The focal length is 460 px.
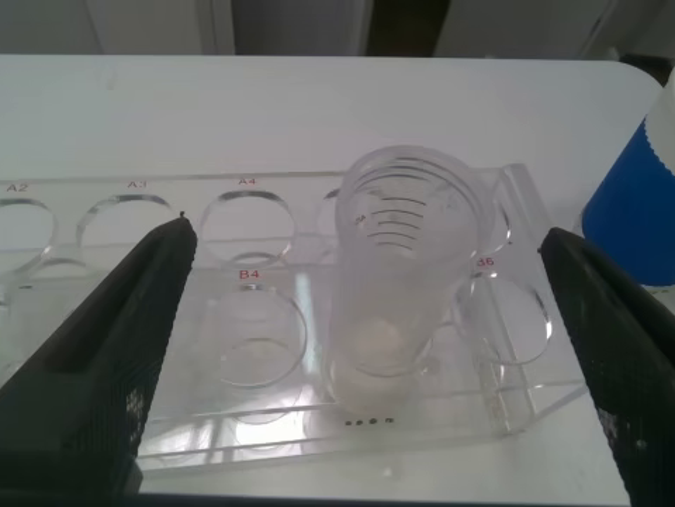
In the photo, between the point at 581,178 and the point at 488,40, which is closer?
the point at 581,178

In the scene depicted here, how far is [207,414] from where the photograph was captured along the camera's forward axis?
169 mm

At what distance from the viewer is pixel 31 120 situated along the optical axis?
242 mm

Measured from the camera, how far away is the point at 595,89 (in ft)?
1.047

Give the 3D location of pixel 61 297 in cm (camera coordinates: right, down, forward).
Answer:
(-11.1, 1.8, 18.0)

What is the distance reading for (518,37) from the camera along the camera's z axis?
4.197ft

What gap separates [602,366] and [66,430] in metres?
0.099

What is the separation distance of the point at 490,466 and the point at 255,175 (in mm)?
140

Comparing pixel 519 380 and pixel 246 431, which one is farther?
pixel 519 380

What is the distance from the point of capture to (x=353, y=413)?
17.4 centimetres

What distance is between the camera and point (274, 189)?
153 millimetres

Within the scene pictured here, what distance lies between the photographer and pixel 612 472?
179 millimetres

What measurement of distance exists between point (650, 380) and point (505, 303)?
137 millimetres

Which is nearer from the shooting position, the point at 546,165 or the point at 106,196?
the point at 106,196

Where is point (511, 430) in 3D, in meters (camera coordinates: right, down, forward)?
(0.070, 0.071, 0.183)

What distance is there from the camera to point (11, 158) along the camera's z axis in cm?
22.7

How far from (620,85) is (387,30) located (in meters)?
1.425

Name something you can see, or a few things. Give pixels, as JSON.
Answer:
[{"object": "clear rack", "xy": [235, 338]}]
